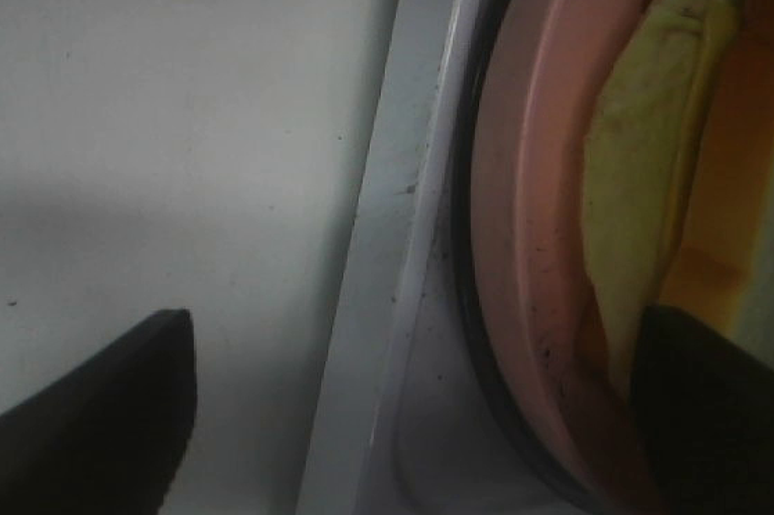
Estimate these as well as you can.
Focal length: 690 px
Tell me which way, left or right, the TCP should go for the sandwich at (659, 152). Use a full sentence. Aligning the TCP with the sandwich at (659, 152) requires a shift to the right.
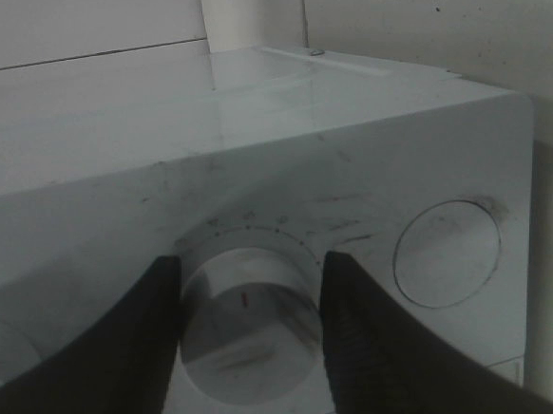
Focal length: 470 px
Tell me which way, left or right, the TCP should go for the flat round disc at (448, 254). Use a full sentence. Aligning the TCP with the flat round disc at (448, 254) requires a shift to the right.
